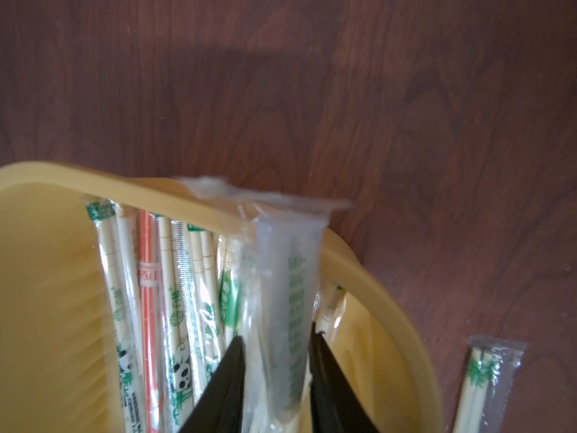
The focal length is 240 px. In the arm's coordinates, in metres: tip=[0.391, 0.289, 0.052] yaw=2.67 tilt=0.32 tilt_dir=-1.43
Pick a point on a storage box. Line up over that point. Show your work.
Storage box: at (20, 176)
Spot straight below the gripper: (284, 352)
Gap right in the image ≈ -0.077 m
Gap up in the image ≈ 0.064 m
Image right, in the arm's axes = (cos(yaw), sin(yaw)) = (cos(2.67), sin(2.67)) = (-0.891, 0.454)
Image up, in the arm's axes = (-sin(yaw), cos(yaw)) = (-0.454, -0.891)
Move = gap right × image right + gap up × image up = -0.077 × (-0.891, 0.454) + 0.064 × (-0.454, -0.891) = (0.040, -0.092) m
Target = tip + move = (0.391, 0.289) + (0.040, -0.092) = (0.431, 0.197) m
Length of the move = √(0.040² + (-0.092)²) = 0.100 m
Lined up already (within 0.02 m)? 0.100 ≥ 0.02, so no
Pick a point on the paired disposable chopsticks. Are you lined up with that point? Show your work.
Paired disposable chopsticks: at (147, 285)
Spot straight below the gripper: (284, 352)
Gap right in the image ≈ -0.071 m
Gap up in the image ≈ 0.012 m
Image right, in the arm's axes = (cos(yaw), sin(yaw)) = (cos(2.67), sin(2.67)) = (-0.891, 0.454)
Image up, in the arm's axes = (-sin(yaw), cos(yaw)) = (-0.454, -0.891)
Move = gap right × image right + gap up × image up = -0.071 × (-0.891, 0.454) + 0.012 × (-0.454, -0.891) = (0.058, -0.043) m
Target = tip + move = (0.391, 0.289) + (0.058, -0.043) = (0.449, 0.246) m
Length of the move = √(0.058² + (-0.043)²) = 0.072 m
Lined up (within 0.02 m)? 0.072 ≥ 0.02, so no
